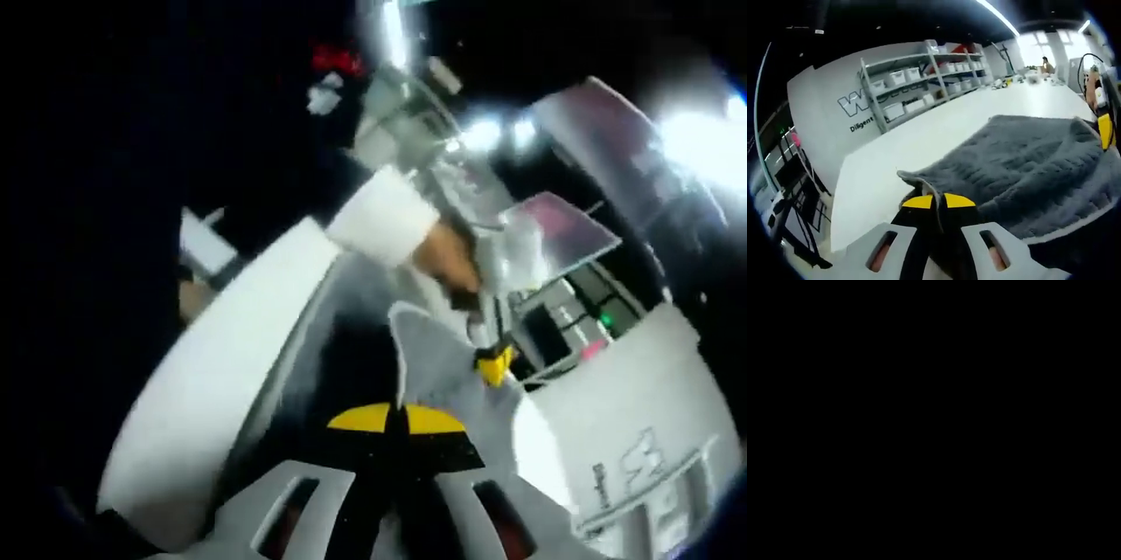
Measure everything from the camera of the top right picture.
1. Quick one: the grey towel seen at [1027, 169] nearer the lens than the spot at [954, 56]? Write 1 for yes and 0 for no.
1
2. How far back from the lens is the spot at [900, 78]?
1.95 meters.
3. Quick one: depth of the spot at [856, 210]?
0.19 meters.
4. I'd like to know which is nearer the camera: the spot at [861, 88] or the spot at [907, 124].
The spot at [907, 124].
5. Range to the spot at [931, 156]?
0.31 meters.
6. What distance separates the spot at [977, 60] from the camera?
3.96 meters.
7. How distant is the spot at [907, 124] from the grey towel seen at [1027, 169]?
0.85 meters.
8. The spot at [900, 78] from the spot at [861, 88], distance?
0.92 meters.
